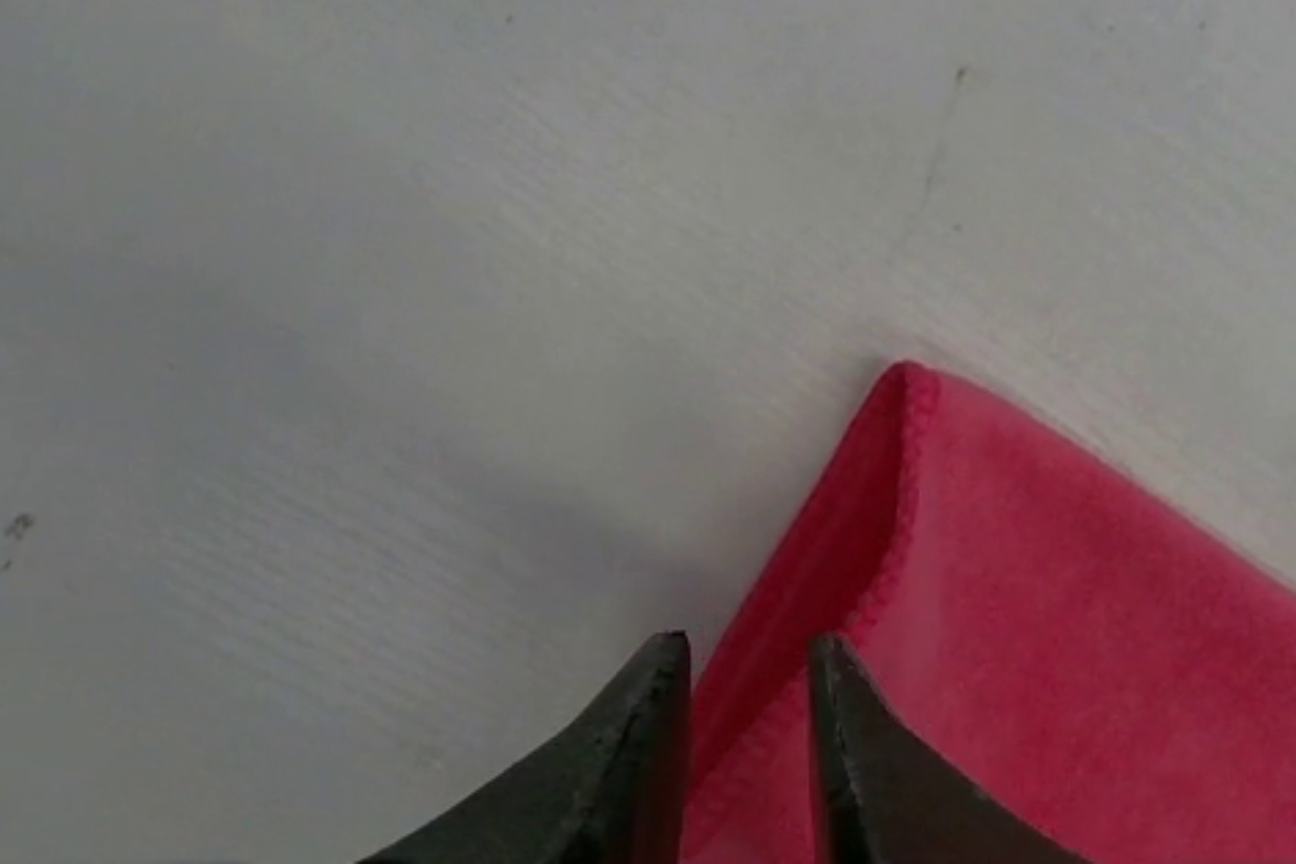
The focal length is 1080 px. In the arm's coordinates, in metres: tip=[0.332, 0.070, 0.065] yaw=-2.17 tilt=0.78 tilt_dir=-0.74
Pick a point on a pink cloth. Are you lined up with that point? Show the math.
Pink cloth: at (1137, 689)
Spot straight below the gripper: (723, 582)
Error right in the picture ≈ 0.081 m
Error up in the picture ≈ -0.022 m
Picture right, in the arm's axes = (cos(yaw), sin(yaw)) = (cos(-2.17), sin(-2.17)) = (-0.564, -0.826)
Picture up, in the arm's axes = (-sin(yaw), cos(yaw)) = (0.826, -0.564)
Move = error right × picture right + error up × picture up = 0.081 × (-0.564, -0.826) + (-0.022) × (0.826, -0.564) = (-0.064, -0.054) m
Target = tip + move = (0.332, 0.070) + (-0.064, -0.054) = (0.268, 0.016) m
Length of the move = √((-0.064)² + (-0.054)²) = 0.084 m
Lined up (within 0.02 m)? 0.084 ≥ 0.02, so no
